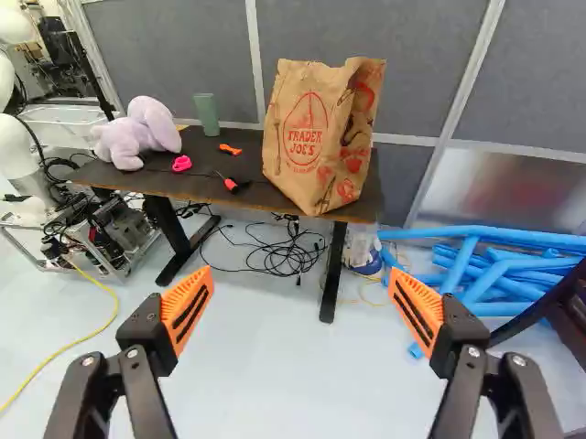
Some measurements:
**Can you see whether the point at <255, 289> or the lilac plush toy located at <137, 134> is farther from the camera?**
the point at <255, 289>

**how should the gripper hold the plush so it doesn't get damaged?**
gently, around its soft body

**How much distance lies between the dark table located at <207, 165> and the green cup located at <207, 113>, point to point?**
approximately 36.4 centimetres

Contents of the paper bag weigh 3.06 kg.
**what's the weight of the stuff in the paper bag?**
3.06 kg

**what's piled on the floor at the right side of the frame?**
blue tubes

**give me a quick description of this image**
A two-fingered gripper with orange tips faces a dark table holding a plush toy, a green cup, a paper bag and a few small items, with cables and blue tubes on the floor.

